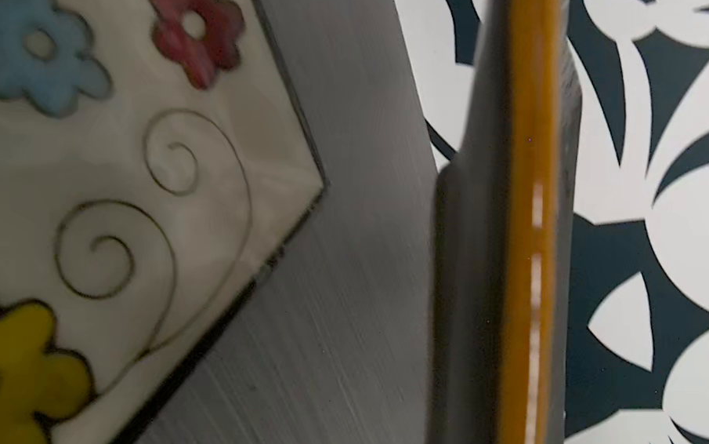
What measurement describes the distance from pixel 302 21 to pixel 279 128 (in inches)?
3.83

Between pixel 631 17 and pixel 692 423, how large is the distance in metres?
0.420

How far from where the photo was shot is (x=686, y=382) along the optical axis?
0.503 metres

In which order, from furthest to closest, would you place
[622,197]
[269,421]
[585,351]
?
[585,351]
[622,197]
[269,421]

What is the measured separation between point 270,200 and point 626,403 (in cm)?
50.6

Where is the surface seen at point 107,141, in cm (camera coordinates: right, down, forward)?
(-7.3, -2.3, 18.0)

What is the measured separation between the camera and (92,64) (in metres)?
0.179

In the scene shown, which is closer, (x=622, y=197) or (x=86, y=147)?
(x=86, y=147)

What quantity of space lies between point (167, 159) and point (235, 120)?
0.036 meters

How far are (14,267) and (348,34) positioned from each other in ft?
0.830

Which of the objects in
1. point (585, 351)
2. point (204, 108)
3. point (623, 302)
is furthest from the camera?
point (585, 351)

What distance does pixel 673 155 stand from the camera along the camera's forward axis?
1.353 ft

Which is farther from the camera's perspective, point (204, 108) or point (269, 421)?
point (269, 421)

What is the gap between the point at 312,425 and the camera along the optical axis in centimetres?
29.0

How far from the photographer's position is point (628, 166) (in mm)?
433

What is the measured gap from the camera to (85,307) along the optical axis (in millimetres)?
168

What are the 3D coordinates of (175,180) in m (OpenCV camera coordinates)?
(-0.060, -0.014, 0.199)

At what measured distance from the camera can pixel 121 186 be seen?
0.182 meters

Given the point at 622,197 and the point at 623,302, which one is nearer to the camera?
the point at 622,197

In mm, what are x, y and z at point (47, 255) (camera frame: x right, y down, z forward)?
(-81, 9, 162)

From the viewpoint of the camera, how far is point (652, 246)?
45.5 cm

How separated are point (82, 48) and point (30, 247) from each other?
58mm

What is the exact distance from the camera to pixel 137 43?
19.2cm
